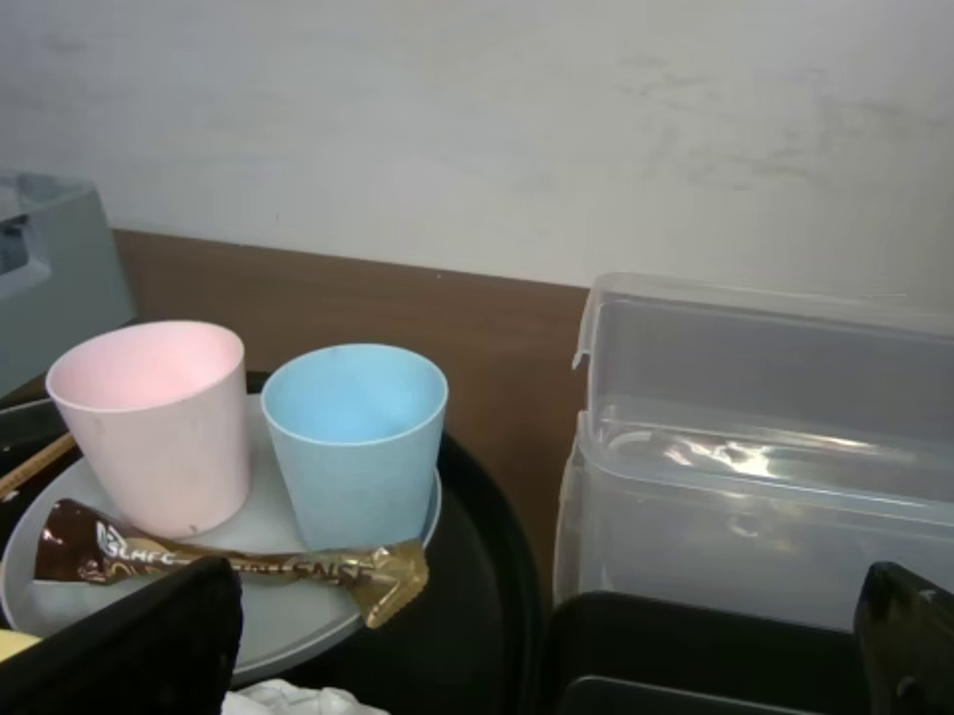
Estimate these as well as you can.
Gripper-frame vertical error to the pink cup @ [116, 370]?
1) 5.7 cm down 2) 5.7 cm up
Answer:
1
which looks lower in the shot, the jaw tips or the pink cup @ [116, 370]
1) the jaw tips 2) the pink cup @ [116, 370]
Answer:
1
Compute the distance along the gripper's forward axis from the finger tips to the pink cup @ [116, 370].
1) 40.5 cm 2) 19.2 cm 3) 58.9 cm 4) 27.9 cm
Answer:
2
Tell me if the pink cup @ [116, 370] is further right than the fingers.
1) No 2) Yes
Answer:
1
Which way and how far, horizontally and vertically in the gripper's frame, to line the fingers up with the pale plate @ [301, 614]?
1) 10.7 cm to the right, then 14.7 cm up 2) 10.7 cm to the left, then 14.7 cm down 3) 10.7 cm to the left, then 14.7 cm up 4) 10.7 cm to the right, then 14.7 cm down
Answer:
2
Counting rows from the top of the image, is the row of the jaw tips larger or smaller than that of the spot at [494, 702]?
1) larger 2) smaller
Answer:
2
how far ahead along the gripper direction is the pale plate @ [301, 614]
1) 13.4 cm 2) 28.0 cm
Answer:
1
